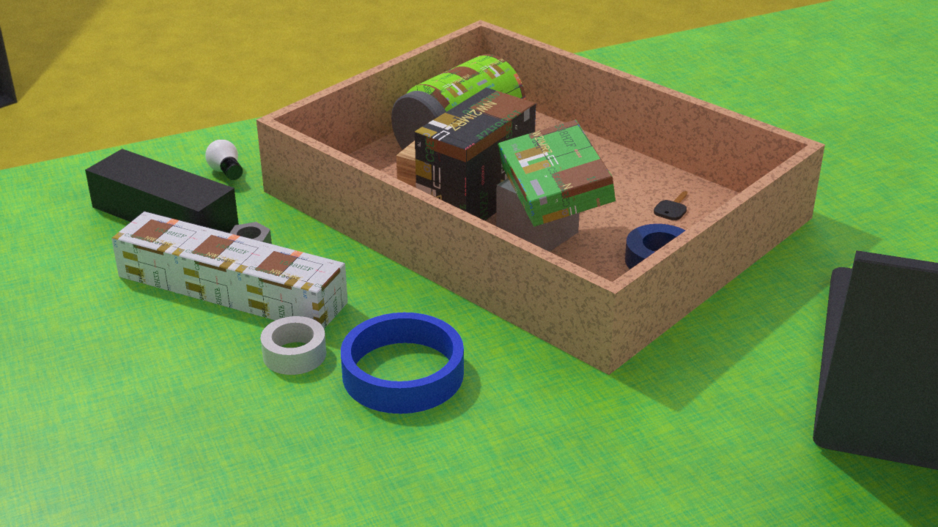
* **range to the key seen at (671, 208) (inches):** 45
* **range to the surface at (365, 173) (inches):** 42
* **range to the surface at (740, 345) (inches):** 39
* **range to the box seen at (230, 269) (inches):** 39
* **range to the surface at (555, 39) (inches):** 115
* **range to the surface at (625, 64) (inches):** 55
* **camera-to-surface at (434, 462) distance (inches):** 34
